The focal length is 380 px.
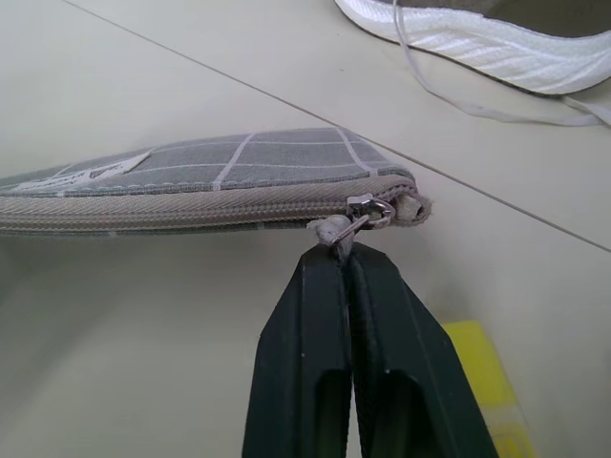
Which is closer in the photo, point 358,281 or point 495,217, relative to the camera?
point 358,281

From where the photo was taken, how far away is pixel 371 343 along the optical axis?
0.202 feet

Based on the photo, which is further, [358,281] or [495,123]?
[495,123]

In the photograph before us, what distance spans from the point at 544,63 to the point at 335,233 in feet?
0.870

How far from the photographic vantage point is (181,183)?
94mm

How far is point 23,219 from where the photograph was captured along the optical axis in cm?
10.1

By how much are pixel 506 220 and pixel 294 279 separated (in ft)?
0.578

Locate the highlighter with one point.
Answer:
[482, 382]

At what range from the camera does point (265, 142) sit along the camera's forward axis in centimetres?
14.3

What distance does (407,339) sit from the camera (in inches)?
2.41

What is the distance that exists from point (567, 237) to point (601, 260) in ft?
0.062

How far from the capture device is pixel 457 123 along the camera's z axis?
0.855ft

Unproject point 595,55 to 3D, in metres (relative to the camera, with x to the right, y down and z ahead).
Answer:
(0.198, -0.116, 0.248)

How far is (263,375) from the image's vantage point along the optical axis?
0.060 m

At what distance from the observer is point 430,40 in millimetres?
305

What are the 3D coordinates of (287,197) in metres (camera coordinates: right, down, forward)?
(-0.003, -0.008, 0.088)

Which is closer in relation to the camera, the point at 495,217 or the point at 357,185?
the point at 357,185

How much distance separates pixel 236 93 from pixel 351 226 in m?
0.229
